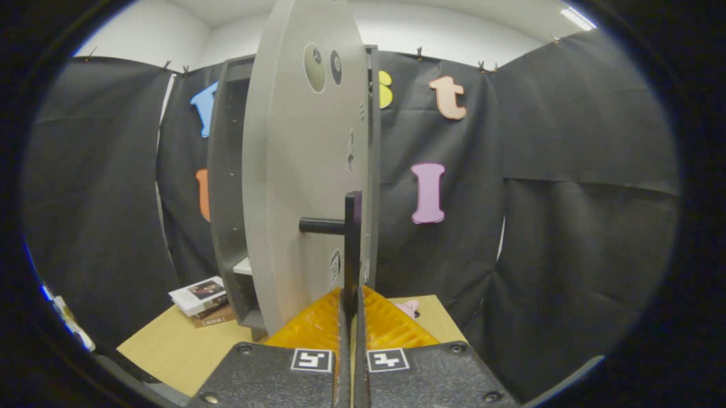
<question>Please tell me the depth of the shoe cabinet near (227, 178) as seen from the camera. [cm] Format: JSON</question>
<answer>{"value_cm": 48.2}</answer>
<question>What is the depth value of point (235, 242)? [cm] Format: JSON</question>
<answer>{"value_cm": 51.5}</answer>
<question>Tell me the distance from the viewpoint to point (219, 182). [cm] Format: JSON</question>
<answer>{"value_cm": 44.7}</answer>
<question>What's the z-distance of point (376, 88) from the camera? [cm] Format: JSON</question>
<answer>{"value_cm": 41.5}</answer>
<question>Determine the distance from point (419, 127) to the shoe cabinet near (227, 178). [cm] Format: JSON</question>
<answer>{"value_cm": 82.4}</answer>
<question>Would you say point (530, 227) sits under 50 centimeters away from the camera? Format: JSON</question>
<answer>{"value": false}</answer>
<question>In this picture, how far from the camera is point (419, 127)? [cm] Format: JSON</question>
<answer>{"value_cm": 95.4}</answer>
